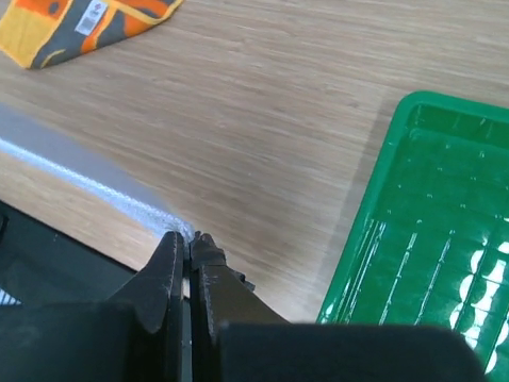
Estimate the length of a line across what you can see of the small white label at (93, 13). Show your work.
Actual size ~ 4.8 cm
Edge pixels: (82, 33), (101, 1)
Apparent size = sqrt((101 - 82)**2 + (33 - 1)**2) = 37 px
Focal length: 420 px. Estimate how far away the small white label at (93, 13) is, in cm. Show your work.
Depth = focal length * actual size / apparent size = 420 * 4.8 / 37 = 54.5 cm
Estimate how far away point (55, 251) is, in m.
0.52
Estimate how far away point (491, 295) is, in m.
0.34
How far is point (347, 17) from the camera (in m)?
0.42
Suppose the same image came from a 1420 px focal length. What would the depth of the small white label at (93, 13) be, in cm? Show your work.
Depth = focal length * actual size / apparent size = 1420 * 4.8 / 37 = 184.2 cm
